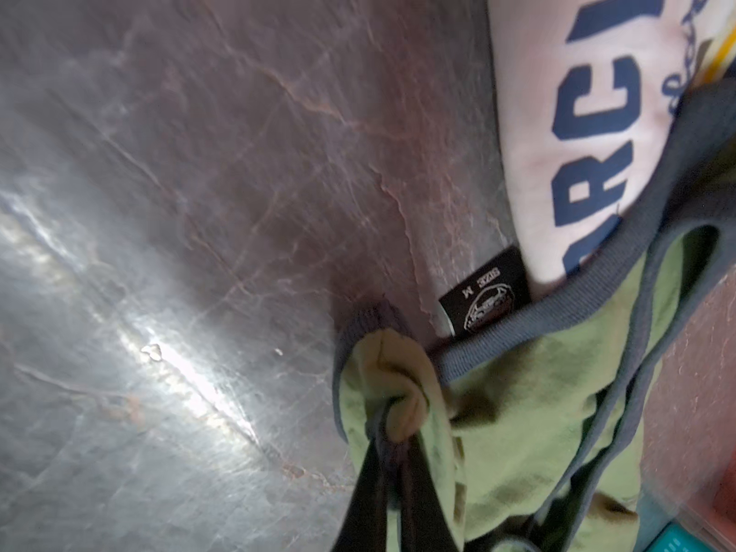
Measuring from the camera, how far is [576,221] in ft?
0.332

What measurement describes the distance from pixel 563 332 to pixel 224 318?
0.129m

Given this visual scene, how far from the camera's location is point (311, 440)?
130 millimetres

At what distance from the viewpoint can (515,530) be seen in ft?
0.728

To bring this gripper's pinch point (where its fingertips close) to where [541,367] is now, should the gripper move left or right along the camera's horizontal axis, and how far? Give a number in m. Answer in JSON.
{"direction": "right", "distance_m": 0.070}

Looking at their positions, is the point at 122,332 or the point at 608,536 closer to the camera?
the point at 122,332

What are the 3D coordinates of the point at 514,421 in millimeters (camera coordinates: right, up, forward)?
(68, -63, 139)

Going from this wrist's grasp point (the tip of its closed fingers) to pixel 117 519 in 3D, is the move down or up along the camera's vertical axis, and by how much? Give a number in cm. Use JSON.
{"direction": "down", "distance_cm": 2.7}

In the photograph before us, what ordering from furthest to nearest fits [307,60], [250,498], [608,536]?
[608,536] > [250,498] > [307,60]

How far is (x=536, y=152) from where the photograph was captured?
3.67 inches

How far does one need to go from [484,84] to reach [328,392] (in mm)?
118

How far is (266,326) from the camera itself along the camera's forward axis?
0.343 ft

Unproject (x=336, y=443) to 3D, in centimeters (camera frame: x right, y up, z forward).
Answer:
(-1.3, -6.7, 13.5)

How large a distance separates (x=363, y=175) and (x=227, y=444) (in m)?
0.101

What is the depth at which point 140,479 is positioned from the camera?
109mm

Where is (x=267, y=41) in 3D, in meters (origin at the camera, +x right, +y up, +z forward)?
(-0.024, 0.053, 0.077)

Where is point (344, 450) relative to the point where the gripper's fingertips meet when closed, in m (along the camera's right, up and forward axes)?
(-0.017, -0.022, 0.045)

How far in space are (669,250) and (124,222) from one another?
7.32 inches

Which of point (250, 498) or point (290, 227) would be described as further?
point (250, 498)

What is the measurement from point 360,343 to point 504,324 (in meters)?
0.065

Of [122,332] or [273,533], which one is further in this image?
[273,533]

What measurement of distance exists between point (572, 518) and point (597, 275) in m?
0.207

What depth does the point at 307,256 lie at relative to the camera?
100mm

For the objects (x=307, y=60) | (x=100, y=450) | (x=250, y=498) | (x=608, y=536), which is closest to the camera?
(x=307, y=60)

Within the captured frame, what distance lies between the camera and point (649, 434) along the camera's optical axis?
0.285 meters

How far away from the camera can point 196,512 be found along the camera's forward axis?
0.403 feet

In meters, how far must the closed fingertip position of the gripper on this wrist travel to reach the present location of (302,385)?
0.041
